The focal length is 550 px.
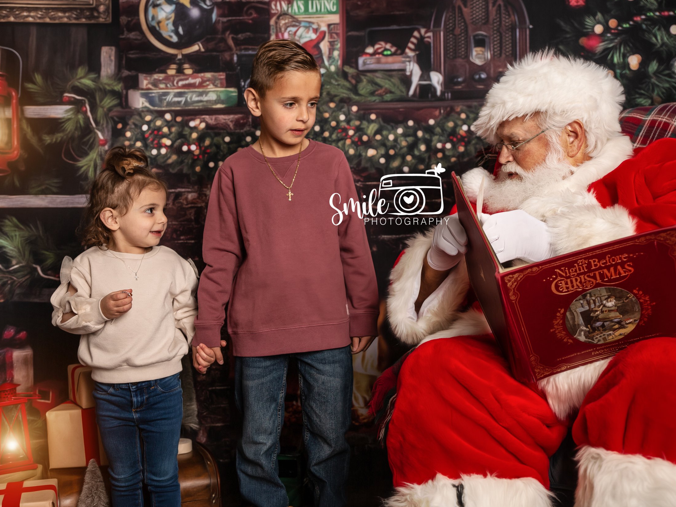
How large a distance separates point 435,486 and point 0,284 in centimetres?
208

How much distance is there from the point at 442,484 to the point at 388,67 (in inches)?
69.5

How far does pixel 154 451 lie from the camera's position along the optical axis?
1.87m

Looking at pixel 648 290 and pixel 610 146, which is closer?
pixel 648 290

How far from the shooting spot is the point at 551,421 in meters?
1.39

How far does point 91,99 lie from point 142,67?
27 cm

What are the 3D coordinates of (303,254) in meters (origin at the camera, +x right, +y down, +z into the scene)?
(-0.12, 0.00, 1.87)

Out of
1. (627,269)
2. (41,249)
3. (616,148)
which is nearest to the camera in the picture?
(627,269)

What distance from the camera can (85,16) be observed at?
2.45 metres

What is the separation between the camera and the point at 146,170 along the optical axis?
1.96m

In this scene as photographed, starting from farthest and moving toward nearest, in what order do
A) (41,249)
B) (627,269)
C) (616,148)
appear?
1. (41,249)
2. (616,148)
3. (627,269)

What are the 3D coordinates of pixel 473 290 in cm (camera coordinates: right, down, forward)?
(40, 11, 167)

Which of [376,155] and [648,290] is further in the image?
[376,155]

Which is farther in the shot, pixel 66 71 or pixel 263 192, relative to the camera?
pixel 66 71

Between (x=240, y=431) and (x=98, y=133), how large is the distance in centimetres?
148

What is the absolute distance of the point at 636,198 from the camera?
1.57 metres

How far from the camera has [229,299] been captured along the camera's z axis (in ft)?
6.73

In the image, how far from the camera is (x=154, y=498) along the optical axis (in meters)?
1.88

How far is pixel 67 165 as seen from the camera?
245cm

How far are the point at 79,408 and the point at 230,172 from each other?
1081 millimetres

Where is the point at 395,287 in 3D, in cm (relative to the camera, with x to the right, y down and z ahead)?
(19, 11, 182)

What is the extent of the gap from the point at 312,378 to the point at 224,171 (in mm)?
788

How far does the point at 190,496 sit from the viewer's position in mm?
2016
